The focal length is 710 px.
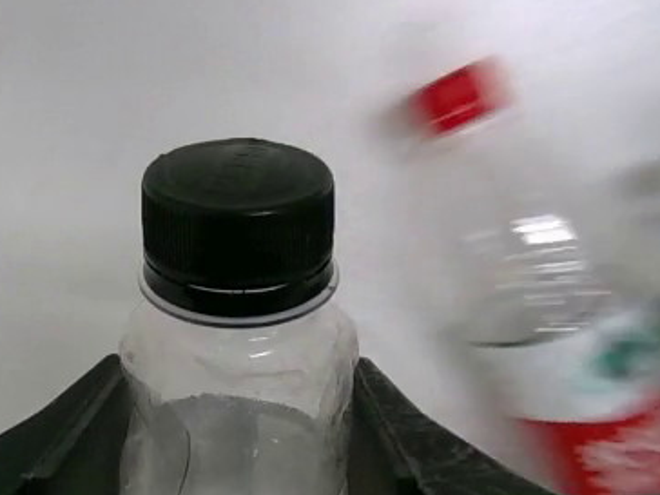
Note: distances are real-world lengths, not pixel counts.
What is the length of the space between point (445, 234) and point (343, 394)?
201mm

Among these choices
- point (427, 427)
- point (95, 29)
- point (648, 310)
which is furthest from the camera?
point (648, 310)

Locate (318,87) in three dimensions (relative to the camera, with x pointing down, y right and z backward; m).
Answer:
(-0.068, -0.006, -0.308)

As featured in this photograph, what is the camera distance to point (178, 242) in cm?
10.9

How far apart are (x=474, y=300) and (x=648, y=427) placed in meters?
0.09

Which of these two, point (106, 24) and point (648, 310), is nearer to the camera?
point (106, 24)

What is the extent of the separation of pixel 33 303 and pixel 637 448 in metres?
0.26

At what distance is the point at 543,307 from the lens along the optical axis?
12.92 inches

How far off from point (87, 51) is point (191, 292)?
223 millimetres

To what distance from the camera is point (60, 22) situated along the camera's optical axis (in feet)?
0.97

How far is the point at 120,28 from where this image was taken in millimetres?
298

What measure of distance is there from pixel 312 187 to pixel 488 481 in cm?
5.3

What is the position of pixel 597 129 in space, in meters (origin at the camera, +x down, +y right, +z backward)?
(-0.050, 0.115, -0.320)

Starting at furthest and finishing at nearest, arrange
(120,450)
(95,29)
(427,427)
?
1. (95,29)
2. (120,450)
3. (427,427)

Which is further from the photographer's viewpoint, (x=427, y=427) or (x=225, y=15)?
(x=225, y=15)

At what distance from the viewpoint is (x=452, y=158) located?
31.7 centimetres

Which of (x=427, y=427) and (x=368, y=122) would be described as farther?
(x=368, y=122)

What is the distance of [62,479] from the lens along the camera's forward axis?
0.09 meters

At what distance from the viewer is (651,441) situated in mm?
278

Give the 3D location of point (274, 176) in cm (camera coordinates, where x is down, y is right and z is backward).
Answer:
(-1.1, -0.9, -11.6)

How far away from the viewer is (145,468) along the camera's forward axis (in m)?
0.12

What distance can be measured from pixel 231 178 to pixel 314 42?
0.20 m

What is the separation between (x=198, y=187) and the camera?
4.39 inches
